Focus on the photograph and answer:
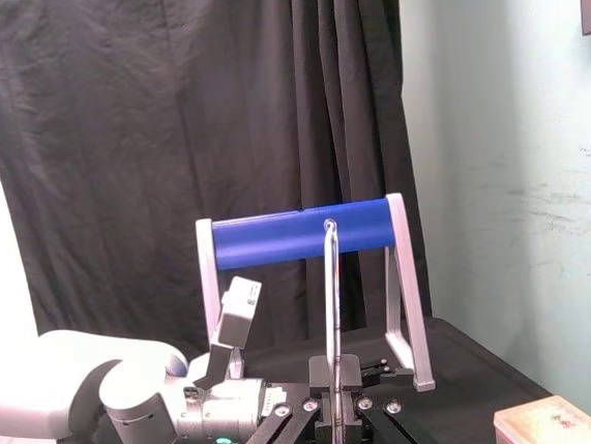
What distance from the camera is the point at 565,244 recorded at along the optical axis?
79.1cm

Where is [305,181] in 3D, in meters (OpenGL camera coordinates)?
(0.028, 0.109, -1.096)

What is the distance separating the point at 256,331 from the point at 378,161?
654 mm

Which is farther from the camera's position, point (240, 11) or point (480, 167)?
point (240, 11)

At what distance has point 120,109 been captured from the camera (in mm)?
1282

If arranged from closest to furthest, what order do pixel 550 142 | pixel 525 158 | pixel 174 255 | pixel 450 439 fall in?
pixel 450 439
pixel 550 142
pixel 525 158
pixel 174 255

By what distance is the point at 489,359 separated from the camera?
623 mm

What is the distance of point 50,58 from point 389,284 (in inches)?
50.83

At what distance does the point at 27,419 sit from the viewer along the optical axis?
0.38 metres

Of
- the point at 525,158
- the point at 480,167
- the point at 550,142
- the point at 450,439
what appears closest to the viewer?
the point at 450,439

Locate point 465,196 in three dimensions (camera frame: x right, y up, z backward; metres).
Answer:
(0.474, 0.072, -1.120)

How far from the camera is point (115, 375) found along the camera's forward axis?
1.286 feet

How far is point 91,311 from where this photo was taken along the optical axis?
1.41 m

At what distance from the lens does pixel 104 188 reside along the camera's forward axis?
1334 mm

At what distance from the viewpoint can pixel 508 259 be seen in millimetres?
981

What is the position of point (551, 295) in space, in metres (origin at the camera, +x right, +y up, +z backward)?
(0.553, -0.159, -0.857)

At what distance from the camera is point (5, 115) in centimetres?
135.4

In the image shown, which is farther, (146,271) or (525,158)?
(146,271)

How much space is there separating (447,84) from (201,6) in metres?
0.74

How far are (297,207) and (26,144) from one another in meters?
0.94

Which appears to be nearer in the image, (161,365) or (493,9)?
(161,365)

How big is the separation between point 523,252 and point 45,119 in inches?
57.31

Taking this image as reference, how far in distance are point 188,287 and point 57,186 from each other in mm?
549
